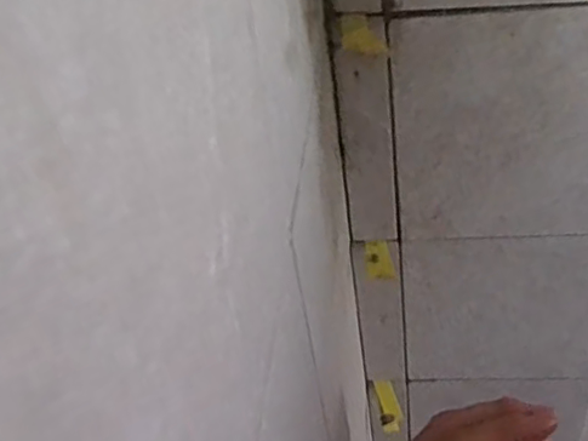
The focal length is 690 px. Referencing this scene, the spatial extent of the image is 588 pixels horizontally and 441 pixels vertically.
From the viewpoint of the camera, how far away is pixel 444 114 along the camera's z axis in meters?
0.376

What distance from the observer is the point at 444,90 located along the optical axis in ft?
1.203

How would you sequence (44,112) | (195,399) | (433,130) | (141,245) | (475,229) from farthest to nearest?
(475,229) > (433,130) > (195,399) > (141,245) > (44,112)

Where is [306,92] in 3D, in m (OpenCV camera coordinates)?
(0.005, -0.049, 0.267)

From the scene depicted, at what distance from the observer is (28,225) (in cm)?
7.0

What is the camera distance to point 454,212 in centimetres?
41.6

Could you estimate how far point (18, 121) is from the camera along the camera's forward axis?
0.231 feet

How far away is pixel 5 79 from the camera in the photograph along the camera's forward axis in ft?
0.225

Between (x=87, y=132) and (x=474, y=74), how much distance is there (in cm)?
30.6

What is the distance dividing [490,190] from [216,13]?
0.295m

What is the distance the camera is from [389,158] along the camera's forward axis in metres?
0.399

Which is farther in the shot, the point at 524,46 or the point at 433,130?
the point at 433,130

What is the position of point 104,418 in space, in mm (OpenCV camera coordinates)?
(-23, 24, 85)

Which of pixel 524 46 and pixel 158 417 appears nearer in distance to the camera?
pixel 158 417

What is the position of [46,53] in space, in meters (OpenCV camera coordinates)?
(-0.025, -0.017, 0.076)

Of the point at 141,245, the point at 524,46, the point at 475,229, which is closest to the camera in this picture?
the point at 141,245

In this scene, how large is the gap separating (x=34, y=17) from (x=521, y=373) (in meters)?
0.504

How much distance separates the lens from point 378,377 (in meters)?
0.530

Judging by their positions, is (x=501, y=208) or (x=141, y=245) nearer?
(x=141, y=245)

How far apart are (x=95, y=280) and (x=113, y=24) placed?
0.109ft

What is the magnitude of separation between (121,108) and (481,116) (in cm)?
30.9

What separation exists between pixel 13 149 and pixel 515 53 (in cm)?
32.2

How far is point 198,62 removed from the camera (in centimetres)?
12.8
